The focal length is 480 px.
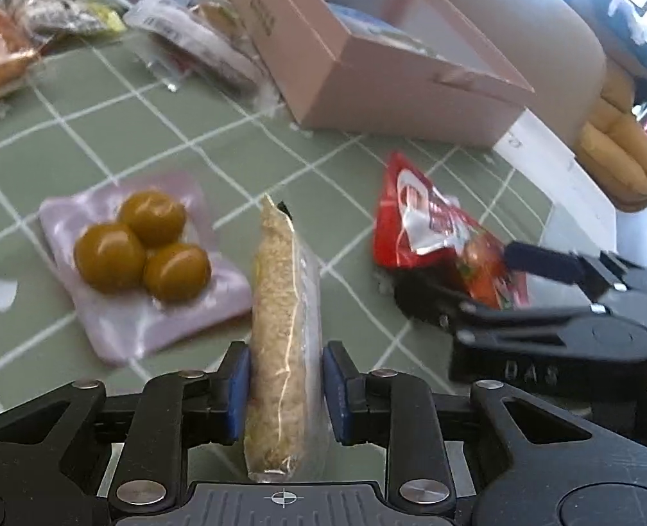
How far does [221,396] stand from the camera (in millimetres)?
98

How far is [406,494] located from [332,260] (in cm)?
17.8

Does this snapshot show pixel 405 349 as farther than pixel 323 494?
Yes

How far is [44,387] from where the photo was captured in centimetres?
14.3

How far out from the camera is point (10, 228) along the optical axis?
0.168 m

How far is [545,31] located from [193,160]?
77.1 centimetres

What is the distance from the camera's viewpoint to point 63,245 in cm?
17.5

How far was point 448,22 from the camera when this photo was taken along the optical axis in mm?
417

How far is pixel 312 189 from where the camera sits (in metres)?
0.262

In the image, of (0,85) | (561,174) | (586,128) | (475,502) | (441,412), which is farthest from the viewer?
(586,128)

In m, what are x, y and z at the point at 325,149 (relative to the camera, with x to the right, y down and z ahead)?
(0.002, -0.069, 0.289)

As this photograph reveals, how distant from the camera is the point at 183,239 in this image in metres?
0.200

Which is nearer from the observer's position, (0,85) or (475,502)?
(475,502)

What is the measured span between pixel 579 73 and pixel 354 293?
0.740 m

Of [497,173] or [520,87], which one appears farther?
[497,173]

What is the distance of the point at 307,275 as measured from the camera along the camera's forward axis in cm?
16.4

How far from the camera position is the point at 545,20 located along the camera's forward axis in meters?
0.724

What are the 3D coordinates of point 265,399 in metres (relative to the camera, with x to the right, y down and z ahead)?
(-0.015, 0.037, 0.126)

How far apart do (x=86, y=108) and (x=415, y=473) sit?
0.236 m

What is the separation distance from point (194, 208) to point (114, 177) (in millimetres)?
41

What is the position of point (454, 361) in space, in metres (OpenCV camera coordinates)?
(0.053, 0.039, 0.184)

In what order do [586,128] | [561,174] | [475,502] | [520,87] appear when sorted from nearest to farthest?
1. [475,502]
2. [520,87]
3. [561,174]
4. [586,128]

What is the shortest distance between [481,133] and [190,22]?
24.3cm
